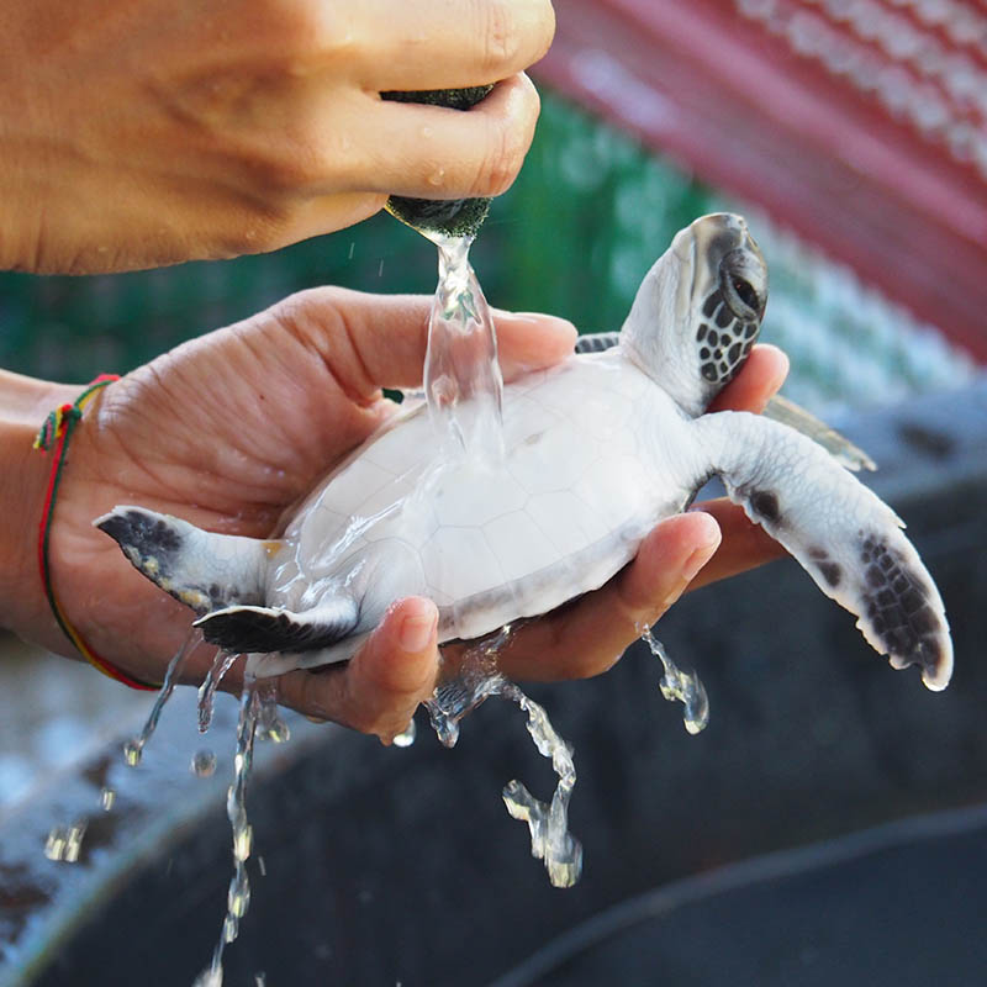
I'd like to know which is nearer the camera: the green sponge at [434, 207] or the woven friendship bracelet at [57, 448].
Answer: green sponge
